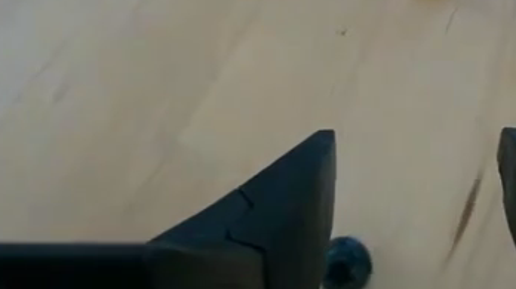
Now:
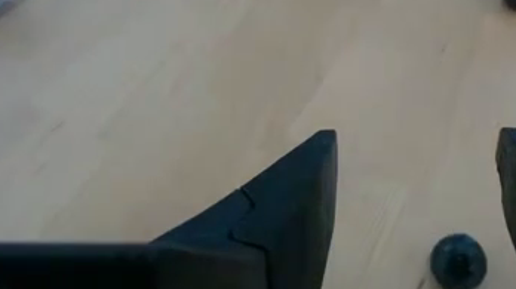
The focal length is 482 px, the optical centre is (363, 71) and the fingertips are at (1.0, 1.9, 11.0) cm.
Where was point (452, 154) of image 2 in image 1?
[349, 148]
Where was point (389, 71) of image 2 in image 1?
[288, 61]
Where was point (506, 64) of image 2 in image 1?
[409, 45]
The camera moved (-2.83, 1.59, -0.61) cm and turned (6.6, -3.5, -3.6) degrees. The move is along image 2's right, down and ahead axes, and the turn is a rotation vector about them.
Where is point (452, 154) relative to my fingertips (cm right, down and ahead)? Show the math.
Match in image 1: (349, 148)
Lens distortion: small
Without the rotation = (349, 148) rotated by (-6.6, 3.5, 3.6) degrees = (372, 206)
Shift in x = 372 - 452 = -80 px
Pixels from centre = 372 - 363 = 9 px
Depth = (focal length * move right - pixels from centre * move ahead) / shift = (482 * (-2.83) - 9 * (-0.61)) / (-80) = (-1364.06 - (-5.49)) / (-80) = -1358.57 / (-80) = 17.0 cm
Right of the camera = (x - centre x) * depth / focal length = (452 - 363) * 17.0 / 482 = 3.1 cm
Down from the camera = (y - centre y) * depth / focal length = (154 - 71) * 17.0 / 482 = 2.9 cm
From the fingertips = (right, down, depth) - fingertips = (3.1, 2.9, 17.0) - (1.0, 1.9, 11.0) = (2.1, 1.0, 6.0) cm
Is that point where the fingertips would close? no
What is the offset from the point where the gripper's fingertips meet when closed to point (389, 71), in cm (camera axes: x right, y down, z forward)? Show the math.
Match in image 1: (288, 61)
Lens distortion: small
Without the rotation = (288, 61) rotated by (-6.6, 3.5, 3.6) degrees = (317, 113)
Shift in x = 317 - 389 = -72 px
Pixels from centre = 317 - 363 = -46 px
Depth = (focal length * move right - pixels from centre * move ahead) / shift = (482 * (-2.83) - (-46) * (-0.61)) / (-72) = (-1364.06 - 28.06) / (-72) = -1392.12 / (-72) = 19.3 cm
Right of the camera = (x - centre x) * depth / focal length = (389 - 363) * 19.3 / 482 = 1.0 cm
Down from the camera = (y - centre y) * depth / focal length = (71 - 71) * 19.3 / 482 = 0.0 cm
From the fingertips = (right, down, depth) - fingertips = (1.0, 0.0, 19.3) - (1.0, 1.9, 11.0) = (0.0, -1.9, 8.3) cm
Is that point where the fingertips would close? no
